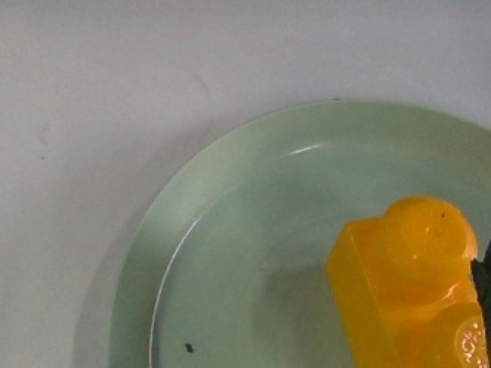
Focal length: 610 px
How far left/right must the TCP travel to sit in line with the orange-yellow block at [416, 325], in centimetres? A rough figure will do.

right by 5 centimetres

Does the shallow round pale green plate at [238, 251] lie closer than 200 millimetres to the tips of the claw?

yes

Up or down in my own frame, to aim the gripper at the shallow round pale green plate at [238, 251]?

down

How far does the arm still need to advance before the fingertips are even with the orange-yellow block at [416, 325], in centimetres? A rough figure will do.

4 centimetres

